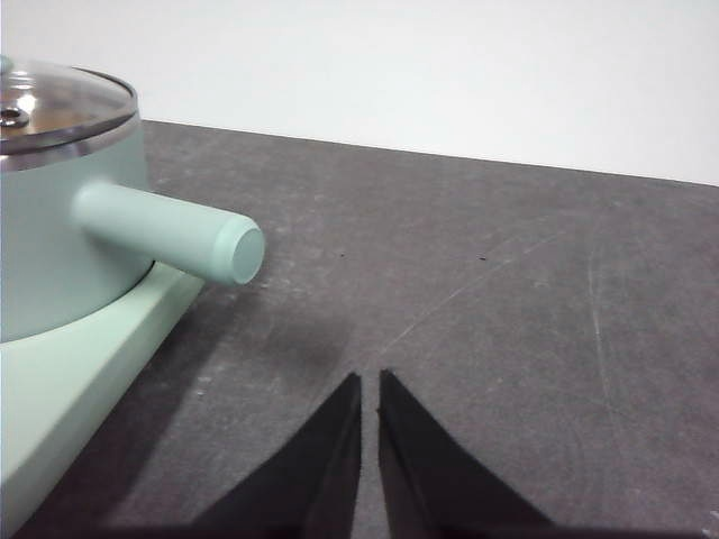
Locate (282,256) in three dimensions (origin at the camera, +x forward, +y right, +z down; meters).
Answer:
(0.434, -0.074, -0.010)

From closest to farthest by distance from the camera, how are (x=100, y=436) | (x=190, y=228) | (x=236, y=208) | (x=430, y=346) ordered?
(x=190, y=228) → (x=100, y=436) → (x=430, y=346) → (x=236, y=208)

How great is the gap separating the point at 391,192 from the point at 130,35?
0.422 m

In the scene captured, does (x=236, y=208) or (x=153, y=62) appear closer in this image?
(x=236, y=208)

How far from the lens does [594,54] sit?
0.629 metres

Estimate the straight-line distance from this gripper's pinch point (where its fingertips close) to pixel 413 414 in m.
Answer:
0.027

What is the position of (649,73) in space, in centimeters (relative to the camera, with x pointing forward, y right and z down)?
(63.3, 35.0, -24.2)

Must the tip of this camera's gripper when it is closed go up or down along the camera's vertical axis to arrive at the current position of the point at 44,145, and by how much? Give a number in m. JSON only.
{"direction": "up", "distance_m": 0.080}

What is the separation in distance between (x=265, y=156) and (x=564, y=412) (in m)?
0.480

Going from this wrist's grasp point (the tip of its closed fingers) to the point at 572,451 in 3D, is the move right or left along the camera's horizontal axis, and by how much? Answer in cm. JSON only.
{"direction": "right", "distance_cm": 11.1}

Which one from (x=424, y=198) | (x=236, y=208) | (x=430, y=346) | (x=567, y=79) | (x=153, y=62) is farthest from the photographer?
(x=153, y=62)

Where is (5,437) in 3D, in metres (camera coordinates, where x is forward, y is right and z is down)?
(0.189, -0.136, 0.063)

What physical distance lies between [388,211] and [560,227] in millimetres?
182

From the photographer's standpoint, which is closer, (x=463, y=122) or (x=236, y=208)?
(x=236, y=208)

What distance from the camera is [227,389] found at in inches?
11.66

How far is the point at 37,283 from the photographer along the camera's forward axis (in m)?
0.230

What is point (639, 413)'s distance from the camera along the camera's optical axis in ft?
1.012

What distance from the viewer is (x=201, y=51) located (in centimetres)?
68.0

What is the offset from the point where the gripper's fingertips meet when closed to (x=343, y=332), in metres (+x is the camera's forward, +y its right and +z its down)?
(0.227, -0.018, 0.016)

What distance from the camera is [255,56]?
2.219 feet

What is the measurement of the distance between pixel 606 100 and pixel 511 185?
0.171m

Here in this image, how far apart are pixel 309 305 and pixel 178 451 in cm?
14.5

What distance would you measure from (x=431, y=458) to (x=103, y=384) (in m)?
0.196

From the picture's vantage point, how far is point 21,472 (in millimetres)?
181

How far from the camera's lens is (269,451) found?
26.1 cm

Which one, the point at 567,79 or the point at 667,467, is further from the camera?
the point at 567,79

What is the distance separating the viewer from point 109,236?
0.230 metres
